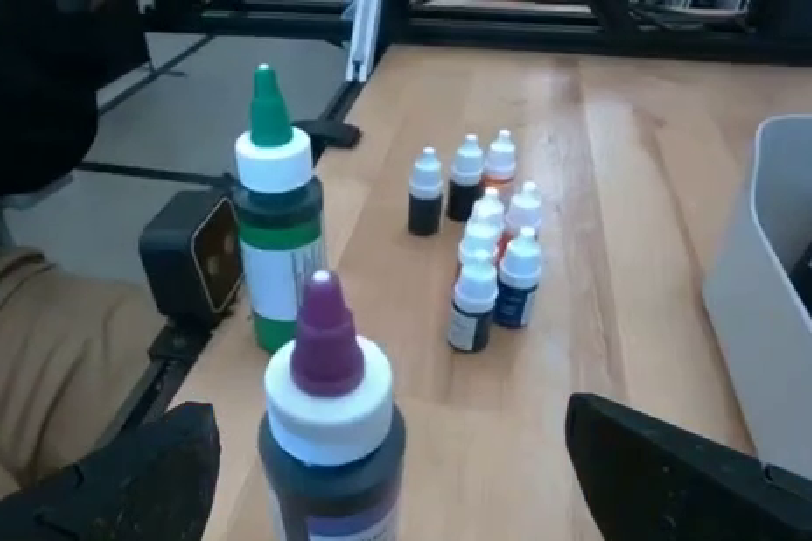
Aiming the tool tip at the purple-capped bottle at pixel x=331, y=459 without moving forward requires 0.013 m to the left and 0.014 m down.
The purple-capped bottle at pixel x=331, y=459 lies ahead of the gripper tips, along the gripper axis, by 0.007 m.
The gripper's vertical error to the green-capped bottle at pixel x=279, y=209, expressed in its own frame, is 0.020 m up.
Measured along the approach axis, the fingertips are short of the grey tray at pixel x=795, y=316 by 0.081 m.
Measured against the claw, the green-capped bottle at pixel x=279, y=209 lies left.
Counting only the direction the gripper points, the green-capped bottle at pixel x=279, y=209 is ahead of the jaw tips by 0.114 m.
